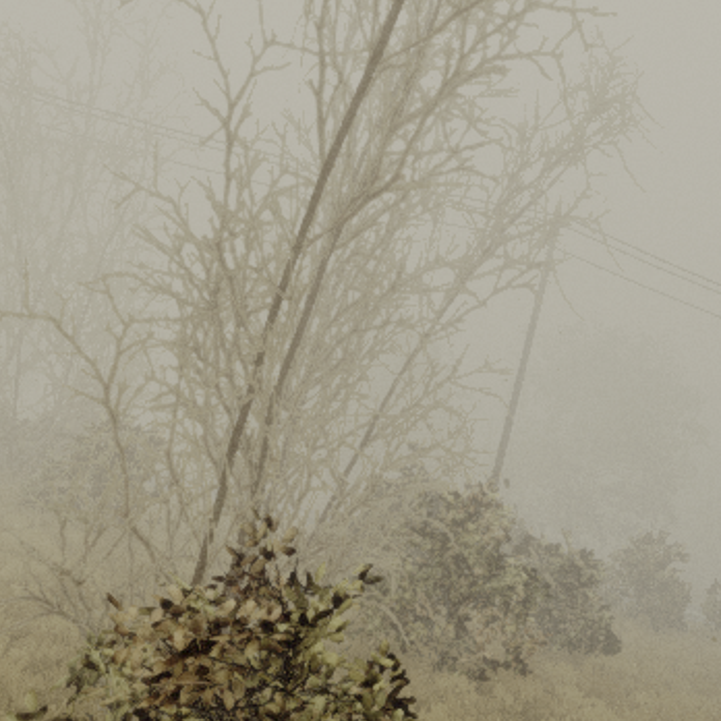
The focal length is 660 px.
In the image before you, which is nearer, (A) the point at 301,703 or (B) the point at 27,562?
(A) the point at 301,703

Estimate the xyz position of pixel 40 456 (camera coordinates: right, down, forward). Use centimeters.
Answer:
(-895, 279, 2010)

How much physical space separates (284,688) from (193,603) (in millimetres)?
750

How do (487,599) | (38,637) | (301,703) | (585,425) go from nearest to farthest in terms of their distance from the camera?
(301,703) < (38,637) < (487,599) < (585,425)

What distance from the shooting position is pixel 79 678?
4.58 metres

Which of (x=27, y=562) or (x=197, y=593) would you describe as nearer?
(x=197, y=593)

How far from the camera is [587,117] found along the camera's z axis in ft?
39.0

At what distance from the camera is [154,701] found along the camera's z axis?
3089 millimetres

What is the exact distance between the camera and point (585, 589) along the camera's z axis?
13.9m

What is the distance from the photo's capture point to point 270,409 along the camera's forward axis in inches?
274

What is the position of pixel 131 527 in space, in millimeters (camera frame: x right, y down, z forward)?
(-1801, 1359, 5591)

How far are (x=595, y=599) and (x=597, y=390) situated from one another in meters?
31.5

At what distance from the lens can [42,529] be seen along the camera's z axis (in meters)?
13.8

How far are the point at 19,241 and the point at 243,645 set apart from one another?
1827 centimetres

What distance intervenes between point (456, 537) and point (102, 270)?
14.7m

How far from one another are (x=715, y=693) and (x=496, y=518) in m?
7.41

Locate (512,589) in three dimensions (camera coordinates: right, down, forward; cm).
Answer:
(262, 387, 1087)

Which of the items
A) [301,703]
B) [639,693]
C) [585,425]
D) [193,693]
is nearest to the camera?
[193,693]

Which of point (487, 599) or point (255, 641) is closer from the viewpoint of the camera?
point (255, 641)
